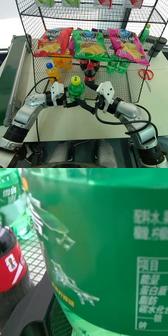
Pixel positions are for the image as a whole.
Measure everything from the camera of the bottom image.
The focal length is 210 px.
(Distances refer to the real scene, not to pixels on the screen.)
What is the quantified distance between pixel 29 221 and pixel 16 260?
0.611ft

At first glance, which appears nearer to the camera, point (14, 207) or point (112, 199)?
point (112, 199)

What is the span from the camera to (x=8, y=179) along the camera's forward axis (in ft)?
1.044

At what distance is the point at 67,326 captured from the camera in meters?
0.075

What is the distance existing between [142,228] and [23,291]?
0.206 metres

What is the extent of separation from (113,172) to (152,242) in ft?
0.053

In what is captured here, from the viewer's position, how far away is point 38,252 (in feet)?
1.158

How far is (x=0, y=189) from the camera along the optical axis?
31.6cm

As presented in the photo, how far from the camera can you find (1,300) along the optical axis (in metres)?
0.210

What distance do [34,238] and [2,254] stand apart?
0.197m

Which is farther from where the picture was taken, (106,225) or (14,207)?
(14,207)

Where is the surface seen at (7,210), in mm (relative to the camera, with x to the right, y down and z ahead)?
(-116, -65, 336)

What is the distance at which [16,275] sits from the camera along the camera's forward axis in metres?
0.212

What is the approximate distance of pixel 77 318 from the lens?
61 millimetres

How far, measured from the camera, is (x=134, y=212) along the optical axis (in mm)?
40

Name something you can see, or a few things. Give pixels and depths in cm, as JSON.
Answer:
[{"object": "label", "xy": [159, 271], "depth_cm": 4.6}]

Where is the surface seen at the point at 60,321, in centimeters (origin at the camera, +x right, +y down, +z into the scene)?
(-0.7, 2.2, 7.0)
